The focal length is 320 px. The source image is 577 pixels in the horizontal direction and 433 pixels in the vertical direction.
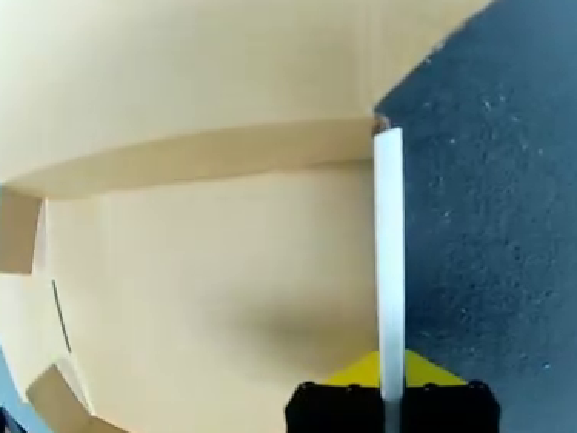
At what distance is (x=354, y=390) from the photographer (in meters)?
0.07

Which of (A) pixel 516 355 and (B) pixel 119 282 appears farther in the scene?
(B) pixel 119 282

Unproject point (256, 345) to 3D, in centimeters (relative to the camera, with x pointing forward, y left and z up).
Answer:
(11.7, 1.5, -4.8)

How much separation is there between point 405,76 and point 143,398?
0.19 metres

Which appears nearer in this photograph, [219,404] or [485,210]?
[485,210]

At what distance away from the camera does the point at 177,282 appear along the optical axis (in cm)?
12.5

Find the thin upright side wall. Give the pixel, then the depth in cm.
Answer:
(390, 236), 6.3 cm

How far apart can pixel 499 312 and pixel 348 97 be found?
9.2cm

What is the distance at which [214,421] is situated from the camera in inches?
5.06

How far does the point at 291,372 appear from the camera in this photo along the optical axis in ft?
0.37

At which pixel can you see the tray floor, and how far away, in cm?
(216, 298), 12.0 cm

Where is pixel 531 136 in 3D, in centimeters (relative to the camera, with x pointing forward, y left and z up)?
(8.5, -8.0, 2.9)

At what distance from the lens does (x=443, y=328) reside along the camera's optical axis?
3.83 inches

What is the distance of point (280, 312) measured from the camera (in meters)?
0.11

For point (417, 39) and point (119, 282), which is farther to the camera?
point (119, 282)

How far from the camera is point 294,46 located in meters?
0.11

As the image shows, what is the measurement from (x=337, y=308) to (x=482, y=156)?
0.235ft

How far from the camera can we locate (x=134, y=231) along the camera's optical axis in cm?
13.0

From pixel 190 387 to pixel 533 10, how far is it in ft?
0.71
